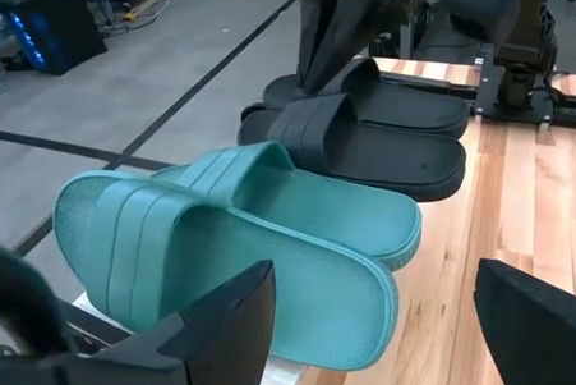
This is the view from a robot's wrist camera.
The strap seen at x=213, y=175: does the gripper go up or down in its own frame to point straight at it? down
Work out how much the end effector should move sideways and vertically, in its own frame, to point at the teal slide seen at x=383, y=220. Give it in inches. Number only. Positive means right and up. 1.0, -2.8
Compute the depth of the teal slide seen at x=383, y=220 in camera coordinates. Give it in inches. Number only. 13.3
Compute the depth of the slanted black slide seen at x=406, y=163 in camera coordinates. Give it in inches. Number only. 15.4
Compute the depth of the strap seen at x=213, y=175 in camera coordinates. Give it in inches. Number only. 13.3
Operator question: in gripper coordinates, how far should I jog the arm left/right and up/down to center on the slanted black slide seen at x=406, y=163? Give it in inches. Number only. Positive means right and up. 2.0, -1.6
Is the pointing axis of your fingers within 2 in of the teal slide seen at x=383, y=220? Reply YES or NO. NO
